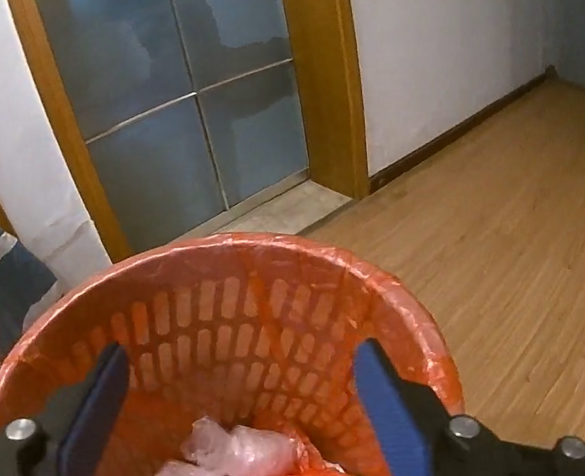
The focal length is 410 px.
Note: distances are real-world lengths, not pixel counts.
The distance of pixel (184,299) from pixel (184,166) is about 1.171 meters.
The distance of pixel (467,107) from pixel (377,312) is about 2.075 meters.
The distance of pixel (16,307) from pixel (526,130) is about 2.509 meters.
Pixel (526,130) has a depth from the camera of 2.072 meters.
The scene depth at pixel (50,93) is 0.758 meters.
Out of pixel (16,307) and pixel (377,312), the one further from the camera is pixel (16,307).
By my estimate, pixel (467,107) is 1.956 meters from the camera.
